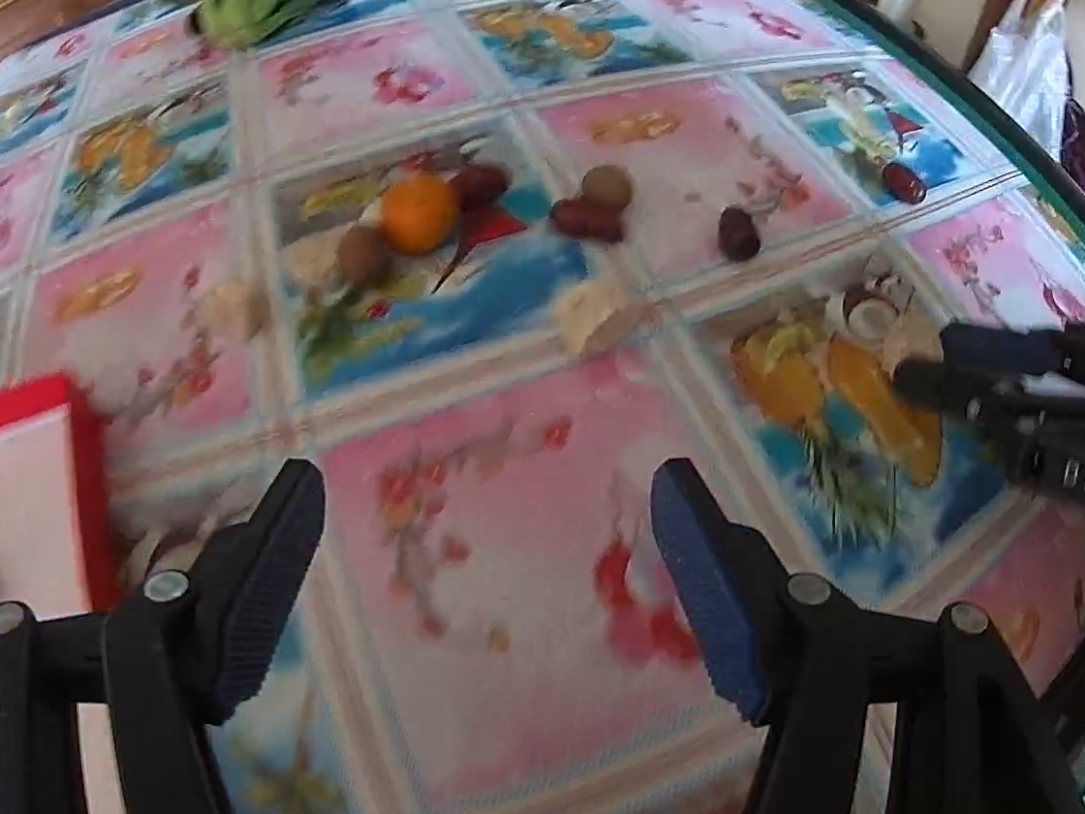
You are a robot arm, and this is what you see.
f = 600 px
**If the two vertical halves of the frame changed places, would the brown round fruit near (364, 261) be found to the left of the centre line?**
no

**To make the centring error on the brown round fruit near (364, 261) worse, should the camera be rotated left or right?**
right

